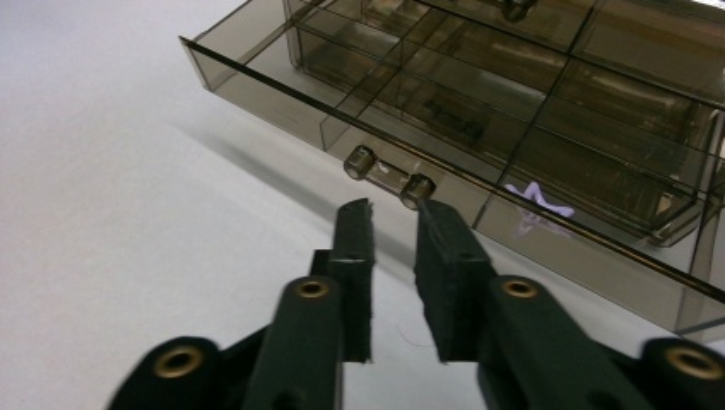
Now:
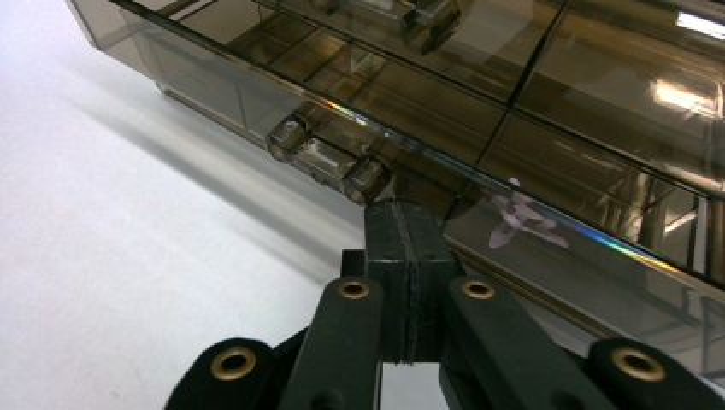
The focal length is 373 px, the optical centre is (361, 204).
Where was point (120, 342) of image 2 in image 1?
[294, 224]
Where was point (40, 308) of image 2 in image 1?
[240, 203]
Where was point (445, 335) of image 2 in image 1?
on the gripper
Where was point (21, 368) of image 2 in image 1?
[238, 235]
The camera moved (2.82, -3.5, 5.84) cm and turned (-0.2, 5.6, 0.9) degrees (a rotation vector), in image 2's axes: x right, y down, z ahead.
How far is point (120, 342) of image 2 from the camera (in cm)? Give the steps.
In image 1: (294, 224)
Lens distortion: small
With the camera's turn undone = (294, 224) rotated by (0.2, -5.6, -0.9) degrees = (256, 224)
Parallax in x = 256 − 120 = 136 px
Pixels from centre = 256 − 361 = -105 px
Depth = (focal length × move right − pixels from centre × move ahead) ÷ parallax = (373 × 2.82 − (-105) × 5.84) ÷ 136 = (1051.86 − (-613.2)) ÷ 136 = 1665.06 ÷ 136 = 12.2 cm
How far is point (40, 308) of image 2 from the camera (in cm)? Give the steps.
In image 1: (240, 203)
Lens distortion: small
With the camera's turn undone = (240, 203) rotated by (0.2, -5.6, -0.9) degrees = (198, 204)
Parallax in x = 198 − 40 = 158 px
Pixels from centre = 198 − 361 = -163 px
Depth = (focal length × move right − pixels from centre × move ahead) ÷ parallax = (373 × 2.82 − (-163) × 5.84) ÷ 158 = (1051.86 − (-951.92)) ÷ 158 = 2003.78 ÷ 158 = 12.7 cm
